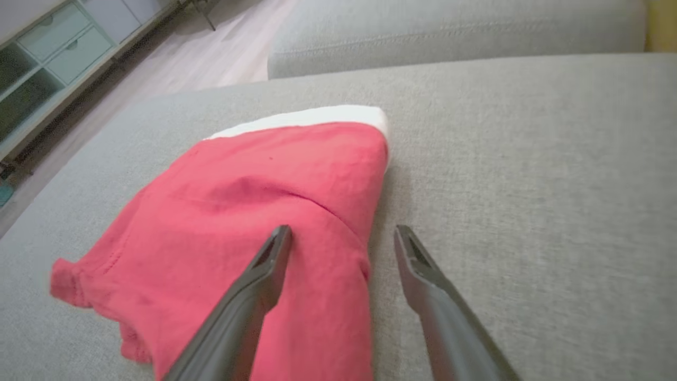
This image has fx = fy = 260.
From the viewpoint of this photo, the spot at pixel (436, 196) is 16.9 centimeters away.
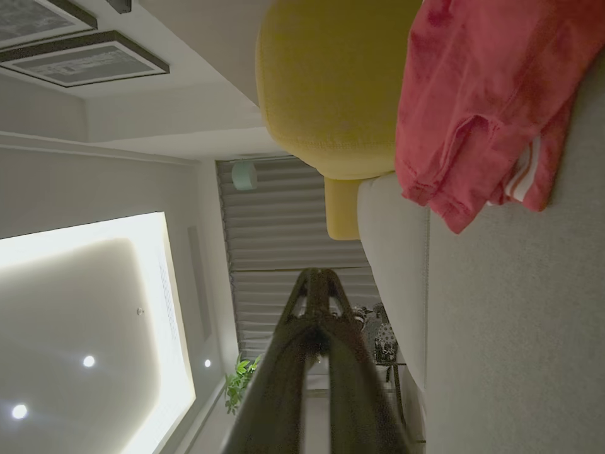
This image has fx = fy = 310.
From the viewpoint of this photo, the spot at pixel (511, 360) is 22.0 centimeters away.
